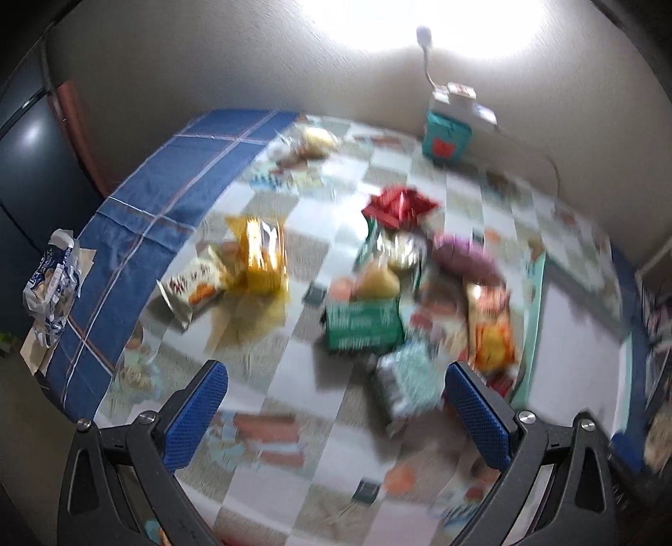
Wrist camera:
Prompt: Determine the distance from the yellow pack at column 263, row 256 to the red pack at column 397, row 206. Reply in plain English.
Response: About 16.4 cm, straight-line.

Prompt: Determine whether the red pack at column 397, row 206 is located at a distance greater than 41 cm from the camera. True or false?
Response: False

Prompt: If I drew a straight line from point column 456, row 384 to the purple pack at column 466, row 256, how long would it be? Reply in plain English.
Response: The distance is about 19.7 cm.

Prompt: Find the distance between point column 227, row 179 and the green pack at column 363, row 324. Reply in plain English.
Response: About 30.5 cm, straight-line.

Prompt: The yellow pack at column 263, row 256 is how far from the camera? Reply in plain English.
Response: I'd estimate 23.9 cm.

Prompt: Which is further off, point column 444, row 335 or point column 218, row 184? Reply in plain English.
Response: Point column 218, row 184 is deeper.

